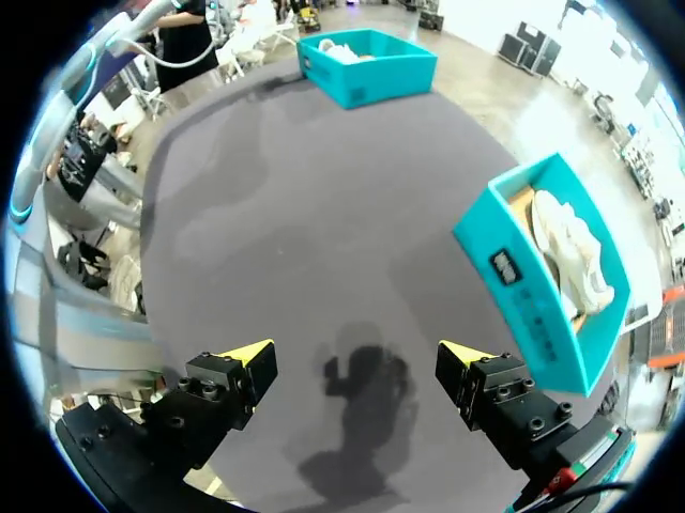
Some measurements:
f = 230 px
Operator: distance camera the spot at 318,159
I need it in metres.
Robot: 0.431 metres.
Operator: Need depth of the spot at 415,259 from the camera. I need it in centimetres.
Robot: 36.4 centimetres.
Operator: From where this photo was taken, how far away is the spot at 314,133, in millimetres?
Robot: 459 millimetres.
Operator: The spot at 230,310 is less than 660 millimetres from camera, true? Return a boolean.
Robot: True
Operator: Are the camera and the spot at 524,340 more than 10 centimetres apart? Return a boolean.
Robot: True
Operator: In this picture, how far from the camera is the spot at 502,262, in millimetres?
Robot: 288 millimetres.
